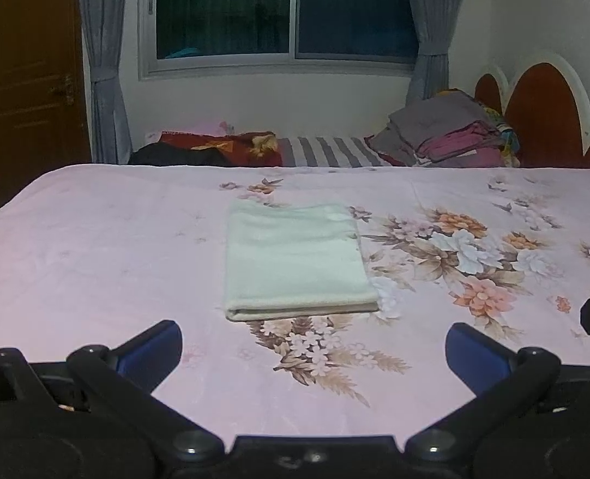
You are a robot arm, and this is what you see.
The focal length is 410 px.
### Next, the distance between the point at (x=405, y=79) and the point at (x=78, y=303). Use inches. Roughly is fine. Answer in a sentence.
My estimate is 90 inches.

### Does the point at (x=204, y=82) fall at a range of less than 200 inches from the camera? Reply YES or NO.
YES

### Can you measure the point at (x=449, y=286) to the point at (x=294, y=90)? Use inches. Roughly is fine. Tell me briefly.
Estimated: 78 inches.

### Does the point at (x=78, y=303) lie beyond 9 inches of the camera? Reply YES or NO.
YES

